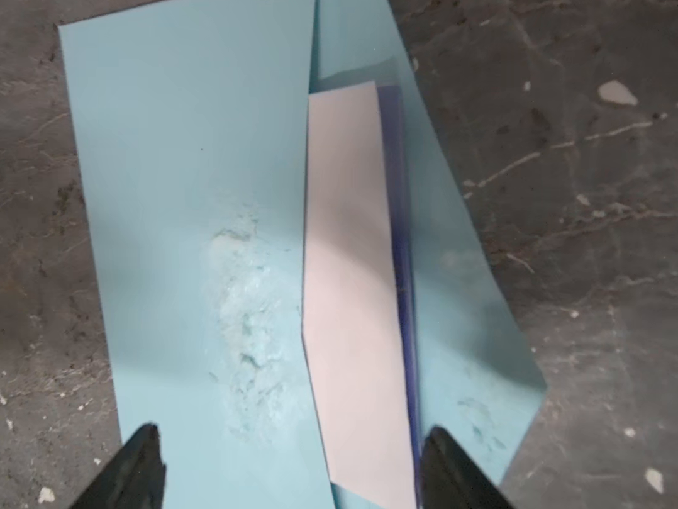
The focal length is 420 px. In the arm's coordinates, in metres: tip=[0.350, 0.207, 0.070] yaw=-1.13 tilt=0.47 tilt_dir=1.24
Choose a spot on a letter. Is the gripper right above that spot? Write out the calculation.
Letter: pixel (353, 284)
Spot straight below the gripper: (341, 339)
Gap right in the picture ~ 0.004 m
Gap up in the picture ~ 0.019 m
Picture right, in the arm's axes = (cos(yaw), sin(yaw)) = (cos(-1.13), sin(-1.13)) = (0.427, -0.904)
Picture up, in the arm's axes = (-sin(yaw), cos(yaw)) = (0.904, 0.427)
Move = gap right * picture right + gap up * picture up = 0.004 * (0.427, -0.904) + 0.019 * (0.904, 0.427) = (0.019, 0.004) m
Goal = tip + move = (0.350, 0.207) + (0.019, 0.004) = (0.369, 0.211) m
Length of the move = sqrt(0.019**2 + 0.004**2) = 0.019 m
Lined up (within 0.02 m)? 0.019 < 0.02, so yes
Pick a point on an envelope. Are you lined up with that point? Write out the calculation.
Envelope: pixel (173, 152)
Spot straight below the gripper: (341, 339)
Gap right in the picture ~ -0.064 m
Gap up in the picture ~ 0.058 m
Picture right, in the arm's axes = (cos(yaw), sin(yaw)) = (cos(-1.13), sin(-1.13)) = (0.427, -0.904)
Picture up, in the arm's axes = (-sin(yaw), cos(yaw)) = (0.904, 0.427)
Move = gap right * picture right + gap up * picture up = -0.064 * (0.427, -0.904) + 0.058 * (0.904, 0.427) = (0.025, 0.083) m
Goal = tip + move = (0.350, 0.207) + (0.025, 0.083) = (0.375, 0.290) m
Length of the move = sqrt(0.025**2 + 0.083**2) = 0.087 m
Lined up (within 0.02 m)? 0.087 >= 0.02, so no
